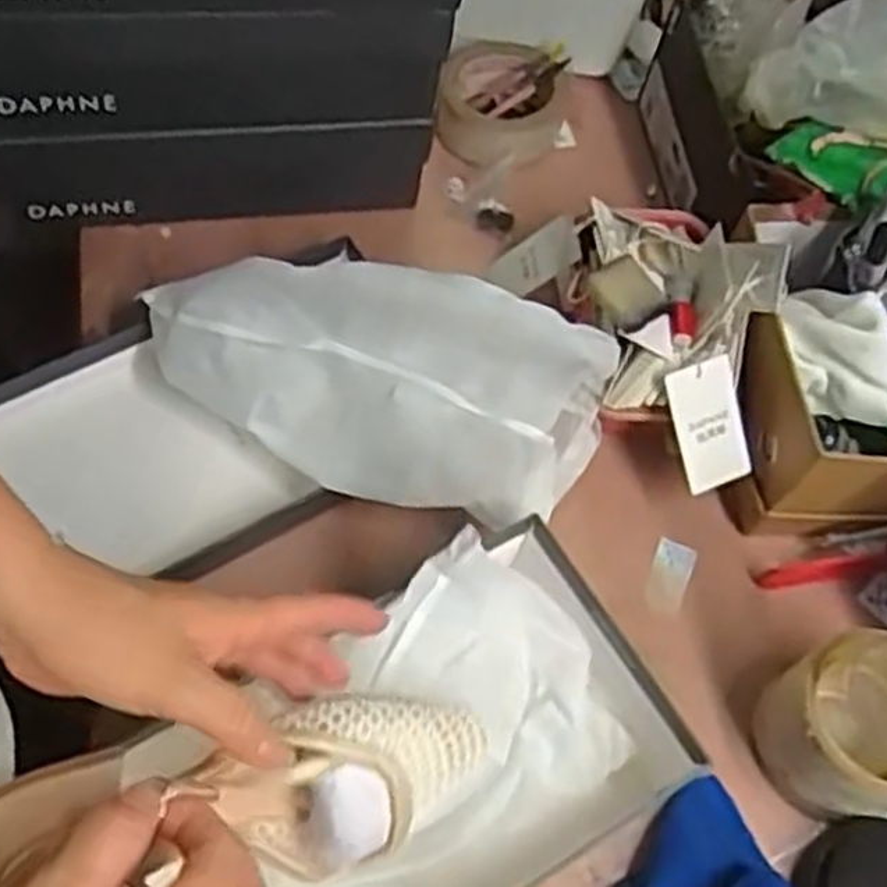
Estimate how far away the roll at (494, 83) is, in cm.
83.3
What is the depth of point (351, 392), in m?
0.589
